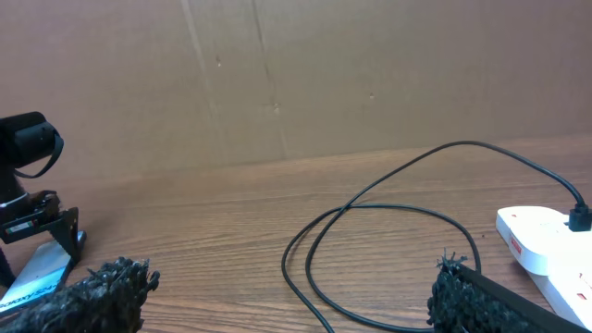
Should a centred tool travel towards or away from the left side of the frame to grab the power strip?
Away from.
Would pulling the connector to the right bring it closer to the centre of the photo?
No.
